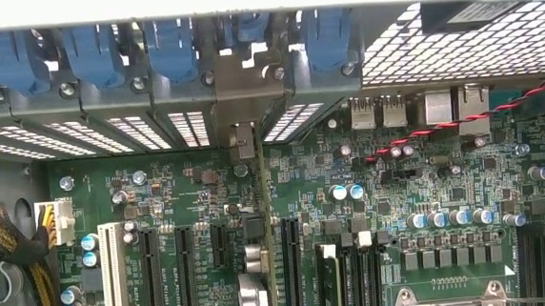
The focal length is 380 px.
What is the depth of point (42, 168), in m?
0.214
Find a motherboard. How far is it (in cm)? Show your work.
Location: (389, 255)
Opposite edges: (58, 255), (525, 263)
Apparent size = sqrt((525 - 58)^2 + (263 - 255)^2) = 467 px
Real size: about 28.0 cm
Distance from the camera = focal length * real size / apparent size = 380 * 28.0 / 467 = 22.8 cm
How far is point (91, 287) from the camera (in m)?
0.213
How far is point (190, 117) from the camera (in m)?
0.131
